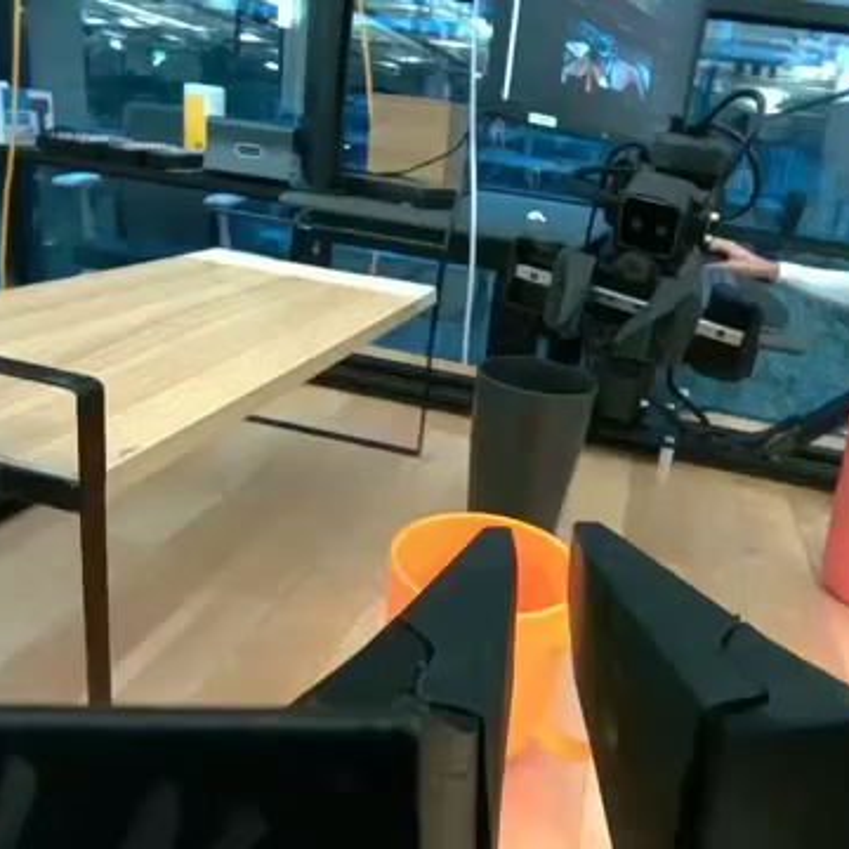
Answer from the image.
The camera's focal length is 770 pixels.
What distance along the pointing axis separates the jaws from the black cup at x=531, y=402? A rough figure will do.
34 centimeters
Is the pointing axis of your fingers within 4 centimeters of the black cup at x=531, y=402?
Nope
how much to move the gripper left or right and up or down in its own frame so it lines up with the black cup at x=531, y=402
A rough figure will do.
Right by 2 centimeters, down by 8 centimeters
